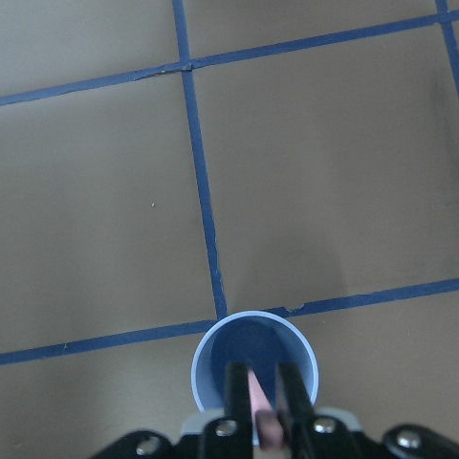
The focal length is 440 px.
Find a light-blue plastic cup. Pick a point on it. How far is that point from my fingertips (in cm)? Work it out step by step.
Where the fingertips would meet: pixel (261, 389), depth: about 16.0 cm
Light-blue plastic cup: pixel (257, 338), depth: about 35.8 cm
Forward = object depth - fingertip depth = 35.8 - 16.0 = 19.8 cm
Right of the fingertips: about 1.2 cm
Down from the fingertips: about 3.1 cm
Straight-line distance = sqrt(forward^2 + right^2 + down^2) = sqrt(19.8^2 + 1.2^2 + 3.1^2) = 20.1 cm
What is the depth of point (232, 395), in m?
0.133
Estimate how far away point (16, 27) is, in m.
0.435
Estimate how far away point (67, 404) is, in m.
0.382
